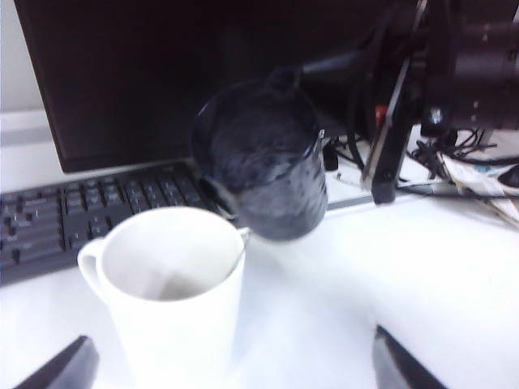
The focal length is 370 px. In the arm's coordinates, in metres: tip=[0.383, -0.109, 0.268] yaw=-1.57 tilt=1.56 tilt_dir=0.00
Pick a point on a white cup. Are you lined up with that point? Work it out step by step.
White cup: pixel (166, 269)
Going straight down, the gripper lands: below the image
Gap right in the image ≈ -0.059 m
Gap up in the image ≈ 0.141 m
Image right, in the arm's axes = (cos(yaw), sin(yaw)) = (cos(-1.57), sin(-1.57)) = (0.001, -1.000)
Image up, in the arm's axes = (-sin(yaw), cos(yaw)) = (1.000, 0.001)
Move = gap right · image right + gap up · image up = -0.059 · (0.001, -1.000) + 0.141 · (1.000, 0.001) = (0.141, 0.059) m
Goal = tip + move = (0.383, -0.109) + (0.141, 0.059) = (0.524, -0.050) m
Distance to move = √(0.141² + 0.059²) = 0.153 m
Lined up (within 0.02 m)? 0.153 ≥ 0.02, so no
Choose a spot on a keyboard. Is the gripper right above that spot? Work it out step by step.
Keyboard: pixel (49, 222)
Going straight down, the gripper lands: below the image
Gap right in the image ≈ -0.206 m
Gap up in the image ≈ 0.247 m
Image right, in the arm's axes = (cos(yaw), sin(yaw)) = (cos(-1.57), sin(-1.57)) = (0.001, -1.000)
Image up, in the arm's axes = (-sin(yaw), cos(yaw)) = (1.000, 0.001)
Move = gap right · image right + gap up · image up = -0.206 · (0.001, -1.000) + 0.247 · (1.000, 0.001) = (0.247, 0.206) m
Goal = tip + move = (0.383, -0.109) + (0.247, 0.206) = (0.630, 0.097) m
Distance to move = √(0.247² + 0.206²) = 0.322 m
Lined up (within 0.02 m)? 0.322 ≥ 0.02, so no
